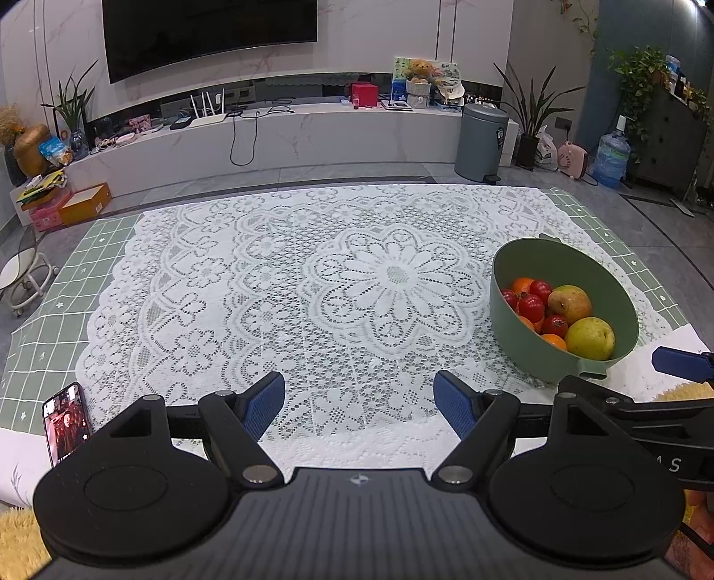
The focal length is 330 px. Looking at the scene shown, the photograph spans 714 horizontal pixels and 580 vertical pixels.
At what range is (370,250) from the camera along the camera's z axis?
19.17 inches

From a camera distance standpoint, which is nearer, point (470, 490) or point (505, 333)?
point (470, 490)

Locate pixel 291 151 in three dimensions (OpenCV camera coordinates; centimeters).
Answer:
(-35.4, -77.9, 163.0)

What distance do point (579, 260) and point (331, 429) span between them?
0.372m

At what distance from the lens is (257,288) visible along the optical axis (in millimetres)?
422

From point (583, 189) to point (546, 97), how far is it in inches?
26.87

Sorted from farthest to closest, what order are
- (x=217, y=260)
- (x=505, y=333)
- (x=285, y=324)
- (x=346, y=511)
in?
1. (x=217, y=260)
2. (x=285, y=324)
3. (x=505, y=333)
4. (x=346, y=511)

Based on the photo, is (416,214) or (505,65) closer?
(416,214)

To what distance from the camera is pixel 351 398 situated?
31.8 cm

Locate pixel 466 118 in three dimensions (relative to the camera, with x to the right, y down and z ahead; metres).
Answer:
(0.567, -0.938, 1.497)

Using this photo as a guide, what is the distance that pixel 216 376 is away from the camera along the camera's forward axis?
326 millimetres

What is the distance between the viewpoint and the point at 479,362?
13.70 inches

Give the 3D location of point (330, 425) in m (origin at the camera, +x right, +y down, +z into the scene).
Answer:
(-0.026, 0.119, 0.296)

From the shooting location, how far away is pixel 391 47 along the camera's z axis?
149.6cm

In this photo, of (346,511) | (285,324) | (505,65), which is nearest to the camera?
(346,511)

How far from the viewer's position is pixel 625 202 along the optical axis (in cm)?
174.7

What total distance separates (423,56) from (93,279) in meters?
1.970

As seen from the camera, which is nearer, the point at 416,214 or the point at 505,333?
the point at 505,333

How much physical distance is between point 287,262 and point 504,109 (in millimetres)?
2091

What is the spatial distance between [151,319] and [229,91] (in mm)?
1732

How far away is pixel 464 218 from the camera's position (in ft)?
1.858

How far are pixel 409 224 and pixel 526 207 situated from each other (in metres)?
0.286

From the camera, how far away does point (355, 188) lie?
0.634 m
